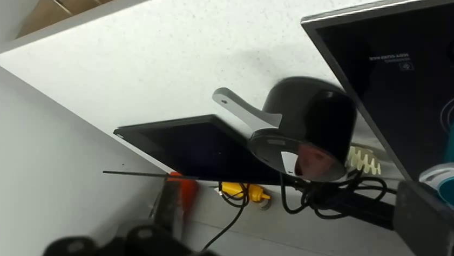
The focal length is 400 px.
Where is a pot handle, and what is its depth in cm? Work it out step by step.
Position in the image: (257, 119)
Endpoints: (212, 96), (277, 127)
Span in the image = √((277 − 212)² + (127 − 96)²) = 72 px
Actual span ≈ 7.7 cm
Distance from the camera = focal length × actual span ÷ span in the image = 400 × 7.7 ÷ 72 = 42.8 cm
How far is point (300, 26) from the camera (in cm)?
37.9
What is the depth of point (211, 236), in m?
1.044
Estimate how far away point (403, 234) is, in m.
0.150
